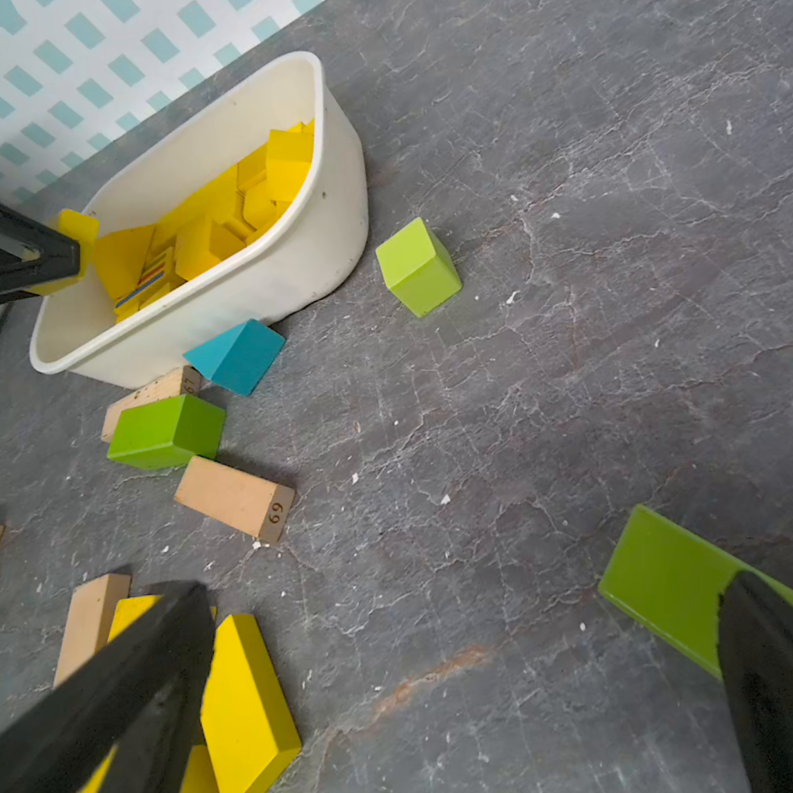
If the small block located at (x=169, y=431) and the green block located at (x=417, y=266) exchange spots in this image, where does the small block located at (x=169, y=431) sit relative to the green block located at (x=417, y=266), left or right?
Right
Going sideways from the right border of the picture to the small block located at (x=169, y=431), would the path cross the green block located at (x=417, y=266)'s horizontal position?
Yes
